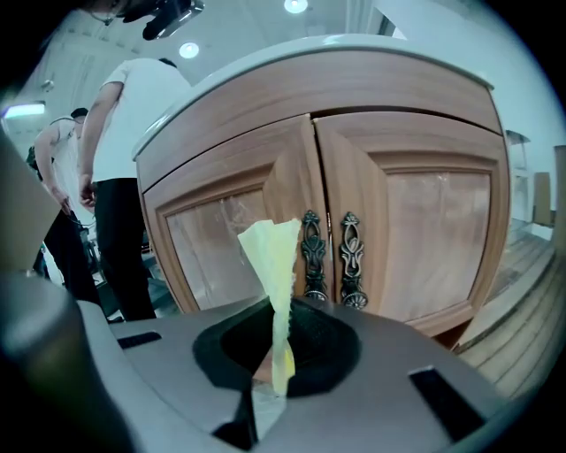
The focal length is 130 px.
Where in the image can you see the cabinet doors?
[416,231]

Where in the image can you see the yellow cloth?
[271,274]

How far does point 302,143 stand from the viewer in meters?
0.09

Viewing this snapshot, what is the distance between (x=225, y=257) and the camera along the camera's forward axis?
0.482 feet

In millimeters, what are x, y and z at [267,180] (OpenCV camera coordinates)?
(-12, -40, 107)

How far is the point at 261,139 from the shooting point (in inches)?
3.84

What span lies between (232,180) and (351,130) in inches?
4.25

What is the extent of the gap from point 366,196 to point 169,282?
0.32 m

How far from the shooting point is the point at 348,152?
8.5 cm

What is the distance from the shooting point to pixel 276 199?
0.11 meters

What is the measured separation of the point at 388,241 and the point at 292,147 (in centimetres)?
11.0

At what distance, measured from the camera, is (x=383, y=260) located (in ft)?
0.33

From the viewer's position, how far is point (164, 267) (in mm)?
186

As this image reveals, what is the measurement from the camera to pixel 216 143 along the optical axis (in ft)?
0.35

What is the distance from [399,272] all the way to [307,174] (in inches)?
4.78

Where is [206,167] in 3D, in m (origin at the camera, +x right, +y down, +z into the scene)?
(-0.076, -0.061, 0.117)

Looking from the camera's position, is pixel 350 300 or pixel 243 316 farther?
pixel 350 300

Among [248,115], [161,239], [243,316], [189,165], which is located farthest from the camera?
[161,239]

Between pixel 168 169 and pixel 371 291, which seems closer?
pixel 371 291
